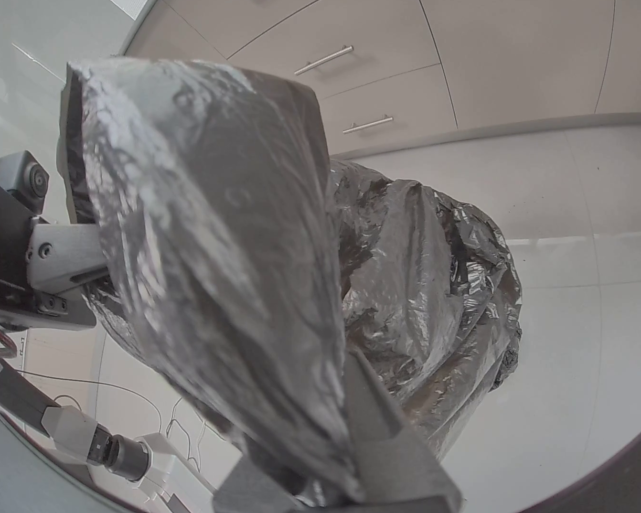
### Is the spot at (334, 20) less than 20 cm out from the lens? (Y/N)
N

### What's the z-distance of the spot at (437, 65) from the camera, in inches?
15.1 in

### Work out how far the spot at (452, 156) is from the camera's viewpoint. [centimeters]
65.8 cm

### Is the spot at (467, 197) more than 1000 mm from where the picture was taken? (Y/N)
N

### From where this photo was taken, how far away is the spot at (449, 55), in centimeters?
35.3 cm

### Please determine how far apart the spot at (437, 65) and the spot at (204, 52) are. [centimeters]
54.9 cm

